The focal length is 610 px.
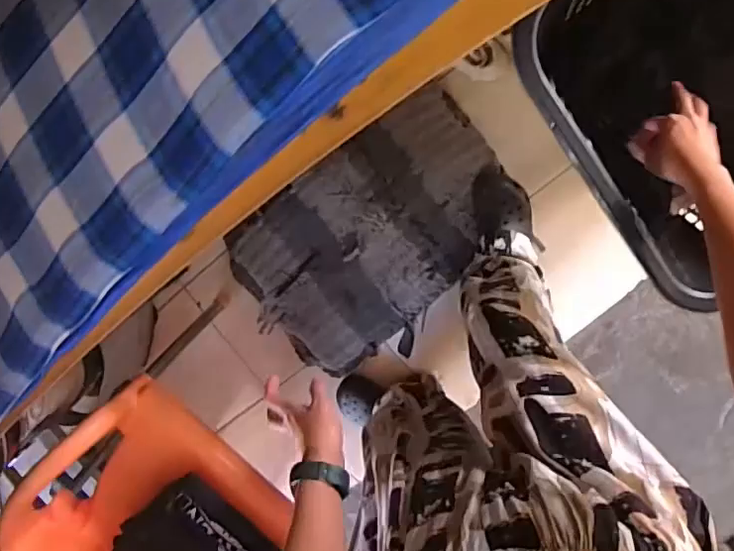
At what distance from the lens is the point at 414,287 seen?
4.025 ft

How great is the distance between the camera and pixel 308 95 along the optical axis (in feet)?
1.495

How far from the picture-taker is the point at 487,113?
3.593ft

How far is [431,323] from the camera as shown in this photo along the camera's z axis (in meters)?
1.249

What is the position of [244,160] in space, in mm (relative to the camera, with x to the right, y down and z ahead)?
(-101, -86, 481)

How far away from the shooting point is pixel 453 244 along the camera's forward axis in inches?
47.07

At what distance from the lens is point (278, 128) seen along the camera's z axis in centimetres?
46.7

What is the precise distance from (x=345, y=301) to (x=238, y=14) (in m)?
0.840

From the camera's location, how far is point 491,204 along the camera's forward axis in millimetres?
1111

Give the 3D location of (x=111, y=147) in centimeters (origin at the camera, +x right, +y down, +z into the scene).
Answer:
(-22.2, -9.2, 47.9)

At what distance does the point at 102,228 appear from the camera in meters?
0.500

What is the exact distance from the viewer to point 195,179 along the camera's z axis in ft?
1.595

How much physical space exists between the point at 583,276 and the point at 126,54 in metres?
0.983

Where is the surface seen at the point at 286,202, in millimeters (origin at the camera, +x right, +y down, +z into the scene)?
(-163, -139, 1221)
